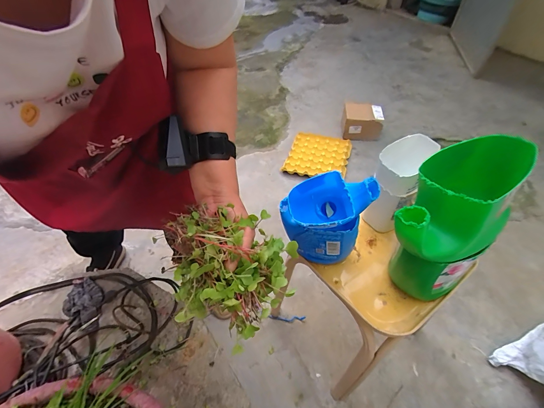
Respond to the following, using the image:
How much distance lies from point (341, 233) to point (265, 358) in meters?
0.563

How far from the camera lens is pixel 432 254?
1.084ft

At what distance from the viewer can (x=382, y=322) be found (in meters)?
0.448

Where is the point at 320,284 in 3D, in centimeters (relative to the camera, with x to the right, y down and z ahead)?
(16.8, 27.5, 94.3)

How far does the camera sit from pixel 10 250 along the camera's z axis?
1168 mm

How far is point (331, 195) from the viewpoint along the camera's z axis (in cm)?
45.9

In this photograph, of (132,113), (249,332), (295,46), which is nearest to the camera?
(132,113)

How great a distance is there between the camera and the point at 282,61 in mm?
2200

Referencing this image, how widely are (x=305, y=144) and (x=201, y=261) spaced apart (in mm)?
1210

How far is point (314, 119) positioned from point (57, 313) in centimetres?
142.2

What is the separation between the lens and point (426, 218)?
0.291 m

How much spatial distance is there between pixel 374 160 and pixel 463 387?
856 millimetres

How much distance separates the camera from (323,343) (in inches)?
33.01

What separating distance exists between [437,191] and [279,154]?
1.149 metres

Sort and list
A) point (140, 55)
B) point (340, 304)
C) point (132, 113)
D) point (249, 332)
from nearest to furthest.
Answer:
point (140, 55) < point (132, 113) < point (249, 332) < point (340, 304)

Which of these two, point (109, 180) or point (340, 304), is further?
point (340, 304)

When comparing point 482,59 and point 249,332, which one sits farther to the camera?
point 482,59

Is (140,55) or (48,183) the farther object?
(48,183)

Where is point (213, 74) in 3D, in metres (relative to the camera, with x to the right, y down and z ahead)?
(-0.075, -0.167, 0.352)

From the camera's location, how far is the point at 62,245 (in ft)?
3.734

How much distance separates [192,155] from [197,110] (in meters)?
0.060

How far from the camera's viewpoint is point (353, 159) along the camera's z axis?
4.523 ft

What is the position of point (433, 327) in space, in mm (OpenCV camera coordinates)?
(503, 384, 851)
